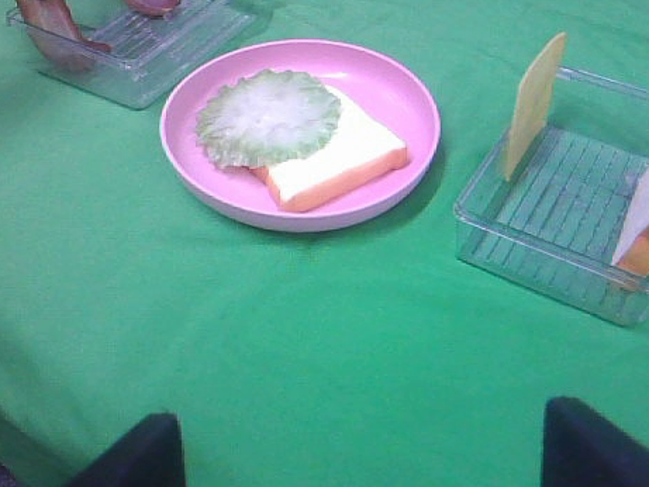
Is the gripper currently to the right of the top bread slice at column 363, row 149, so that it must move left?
no

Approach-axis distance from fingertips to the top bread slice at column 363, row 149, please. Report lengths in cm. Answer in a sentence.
Projected onto the approach axis, the distance from the fingertips to the top bread slice at column 363, row 149 comes to 41 centimeters.

